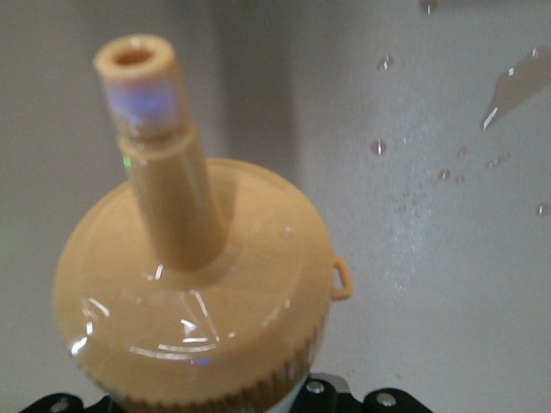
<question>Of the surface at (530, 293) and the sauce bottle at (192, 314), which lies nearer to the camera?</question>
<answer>the sauce bottle at (192, 314)</answer>
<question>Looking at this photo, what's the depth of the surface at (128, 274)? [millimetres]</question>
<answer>81mm</answer>
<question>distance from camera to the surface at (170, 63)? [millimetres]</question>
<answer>322mm</answer>
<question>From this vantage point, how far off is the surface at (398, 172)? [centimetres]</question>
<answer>32.3cm</answer>
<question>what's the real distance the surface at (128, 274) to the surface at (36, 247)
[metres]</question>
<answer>0.418m</answer>
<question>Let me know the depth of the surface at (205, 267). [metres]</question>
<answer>0.084m</answer>
